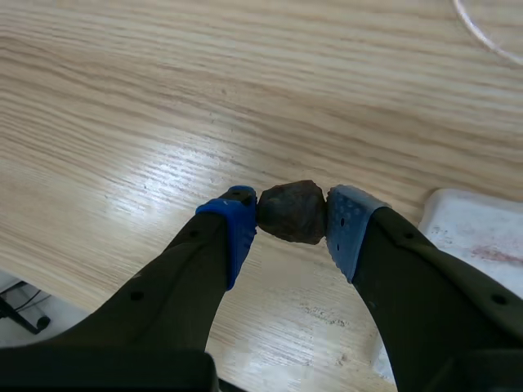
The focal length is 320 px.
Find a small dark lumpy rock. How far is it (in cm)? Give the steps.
Position in the image: (291, 208)
Endpoints: (257, 211), (325, 211)
Size in pixels = 325 - 257 = 68 px
Physical size ≈ 2.9 cm
Distance = focal length × physical size / size in pixels = 320 × 2.9 / 68 = 13.6 cm
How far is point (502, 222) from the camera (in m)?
0.110
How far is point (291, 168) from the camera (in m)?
0.146
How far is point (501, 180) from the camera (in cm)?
11.6
